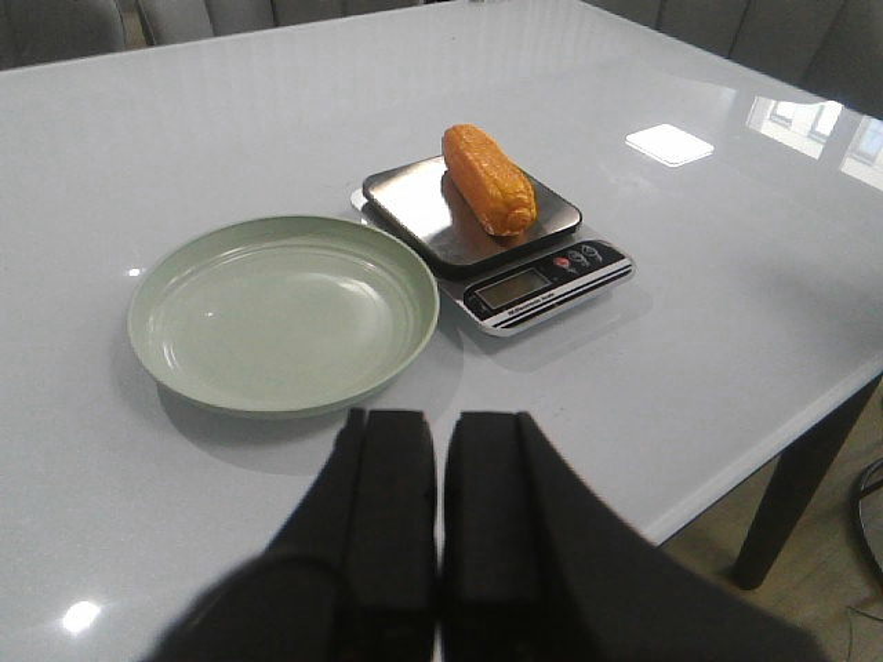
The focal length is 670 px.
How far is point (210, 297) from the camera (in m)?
0.468
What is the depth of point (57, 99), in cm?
71.4
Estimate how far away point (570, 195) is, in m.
0.631
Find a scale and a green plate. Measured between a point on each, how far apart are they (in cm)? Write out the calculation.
Scale: at (511, 283), depth ≈ 47.8 cm
Green plate: at (286, 316), depth ≈ 46.2 cm
Offset across the image ≈ 15.7 cm
Depth offset = 47.8 − 46.2 = 1.6 cm
Distance = √(offset across the image² + depth offset²) = √(15.7² + 1.6²) = 15.8 cm
